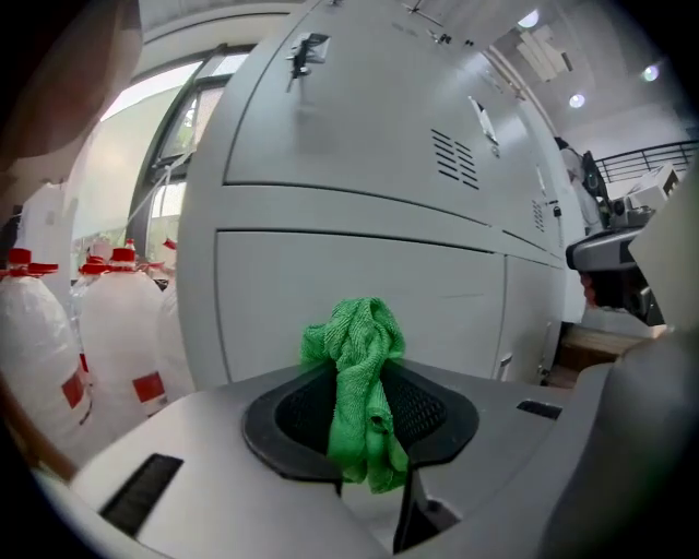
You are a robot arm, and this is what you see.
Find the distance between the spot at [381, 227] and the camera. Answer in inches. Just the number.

4.6

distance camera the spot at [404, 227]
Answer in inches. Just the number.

4.9

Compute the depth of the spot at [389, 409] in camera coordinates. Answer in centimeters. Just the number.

8.6

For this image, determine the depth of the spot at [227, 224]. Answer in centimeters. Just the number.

8.8

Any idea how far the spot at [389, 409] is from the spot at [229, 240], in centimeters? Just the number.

14.6

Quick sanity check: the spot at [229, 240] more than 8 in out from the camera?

No

